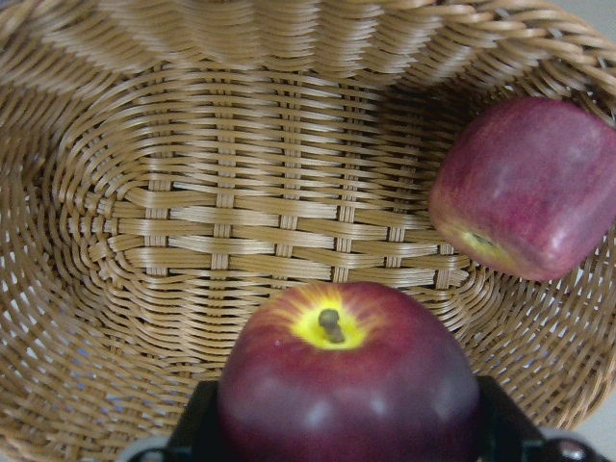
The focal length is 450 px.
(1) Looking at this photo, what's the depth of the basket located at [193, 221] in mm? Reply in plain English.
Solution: 234 millimetres, roughly.
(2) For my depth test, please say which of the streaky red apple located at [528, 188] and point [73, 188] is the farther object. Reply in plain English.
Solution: The more distant is point [73, 188].
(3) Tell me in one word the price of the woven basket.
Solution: Unknown
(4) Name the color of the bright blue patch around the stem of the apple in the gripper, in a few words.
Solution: It's yellow, not blue.
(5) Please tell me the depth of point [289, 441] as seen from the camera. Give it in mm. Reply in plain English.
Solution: Maybe 118 millimetres.
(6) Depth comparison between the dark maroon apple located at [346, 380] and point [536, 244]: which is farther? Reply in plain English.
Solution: Point [536, 244] is further.
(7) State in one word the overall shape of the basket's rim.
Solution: Oval
